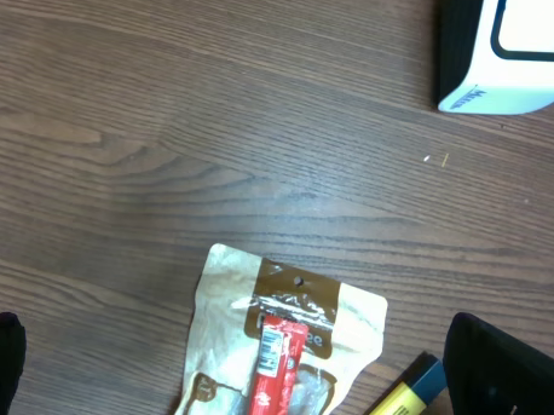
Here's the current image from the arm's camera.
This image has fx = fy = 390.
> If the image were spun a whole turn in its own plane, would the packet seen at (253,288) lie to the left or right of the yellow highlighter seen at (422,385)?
left
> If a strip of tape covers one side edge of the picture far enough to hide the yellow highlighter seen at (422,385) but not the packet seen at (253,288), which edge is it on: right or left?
right
